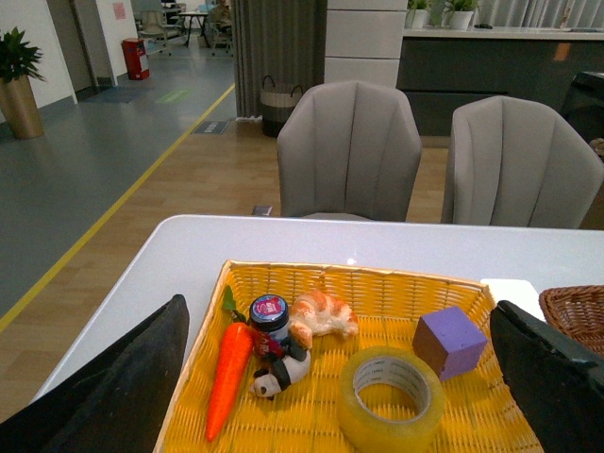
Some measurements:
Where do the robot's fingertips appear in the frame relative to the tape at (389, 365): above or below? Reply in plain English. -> In the frame, the robot's fingertips are above the tape at (389, 365).
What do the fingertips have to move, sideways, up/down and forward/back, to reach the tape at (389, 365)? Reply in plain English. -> It needs 9.2 centimeters right, 27.7 centimeters down and 21.6 centimeters forward.
